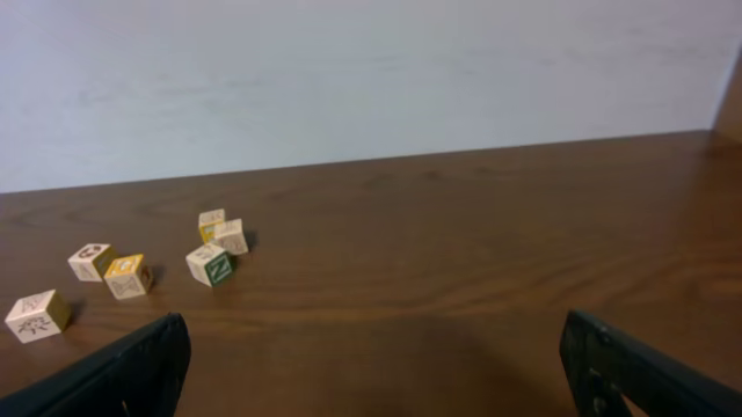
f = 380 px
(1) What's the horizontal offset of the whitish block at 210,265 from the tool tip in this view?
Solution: About 0.157 m left, I think.
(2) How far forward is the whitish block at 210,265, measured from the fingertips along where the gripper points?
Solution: That'd be 0.241 m.
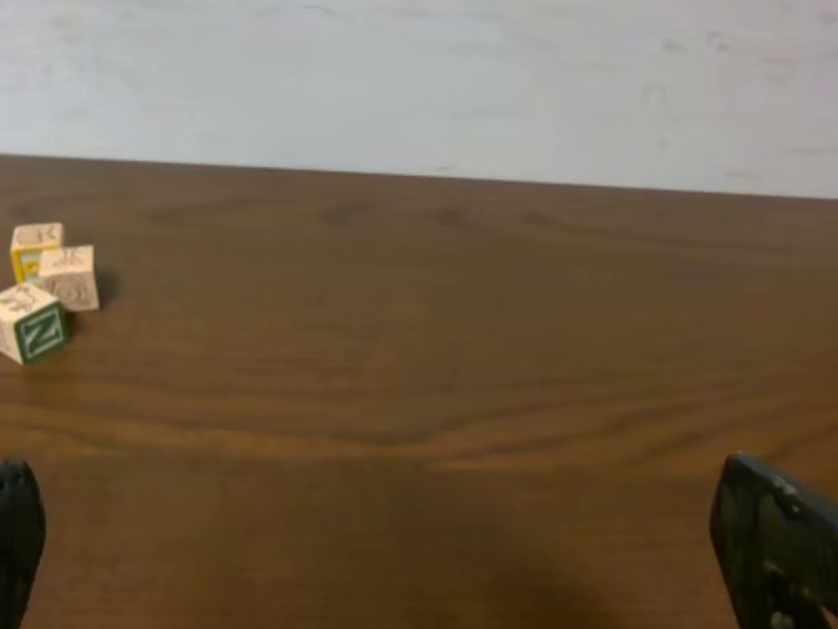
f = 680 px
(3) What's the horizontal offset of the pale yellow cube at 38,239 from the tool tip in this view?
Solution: About 0.204 m left, I think.
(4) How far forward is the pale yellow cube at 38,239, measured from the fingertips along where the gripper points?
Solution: That'd be 0.316 m.
